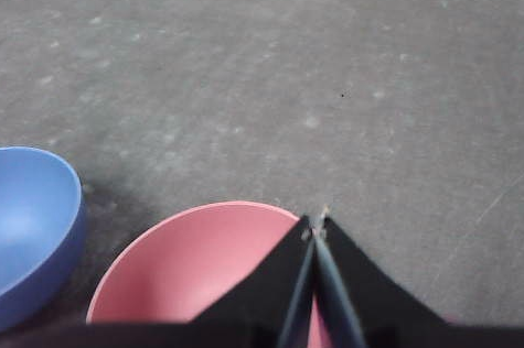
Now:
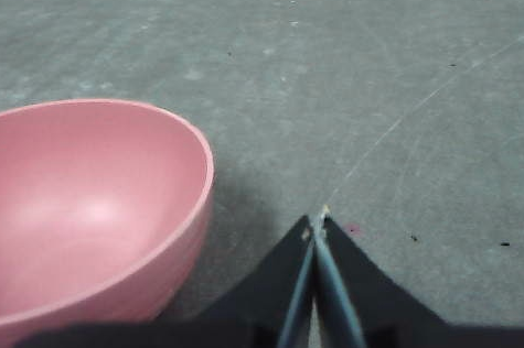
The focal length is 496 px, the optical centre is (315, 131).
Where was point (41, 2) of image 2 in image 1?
[175, 19]
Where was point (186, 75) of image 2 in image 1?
[305, 122]
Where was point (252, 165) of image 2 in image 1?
[364, 237]
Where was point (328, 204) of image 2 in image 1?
[430, 289]
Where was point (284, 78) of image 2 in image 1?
[392, 132]
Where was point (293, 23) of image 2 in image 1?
[402, 57]
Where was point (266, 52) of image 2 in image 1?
[376, 95]
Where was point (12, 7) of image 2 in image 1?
[151, 23]
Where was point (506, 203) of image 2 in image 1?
out of view
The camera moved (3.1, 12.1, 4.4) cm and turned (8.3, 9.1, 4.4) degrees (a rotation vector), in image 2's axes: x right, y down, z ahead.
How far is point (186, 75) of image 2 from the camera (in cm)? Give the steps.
In image 1: (305, 122)
Lens distortion: small
With the camera's turn undone = (305, 122) rotated by (-8.3, -9.1, -4.4) degrees = (227, 199)
Parallax in y = 199 − 75 = 124 px
Pixels from centre = 199 − 131 = 68 px
Depth = (focal length × move down − pixels from centre × move ahead) / parallax = (496 × 12.1 − 68 × 4.4) / 124 = (6001.6 − 299.2) / 124 = 5702.4 / 124 = 46.0 cm
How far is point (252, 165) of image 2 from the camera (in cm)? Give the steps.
In image 1: (364, 237)
Lens distortion: small
With the camera's turn undone = (364, 237) rotated by (-8.3, -9.1, -4.4) degrees = (297, 313)
Parallax in y = 313 − 165 = 148 px
Pixels from centre = 313 − 131 = 182 px
Depth = (focal length × move down − pixels from centre × move ahead) / parallax = (496 × 12.1 − 182 × 4.4) / 148 = (6001.6 − 800.8) / 148 = 5200.8 / 148 = 35.1 cm
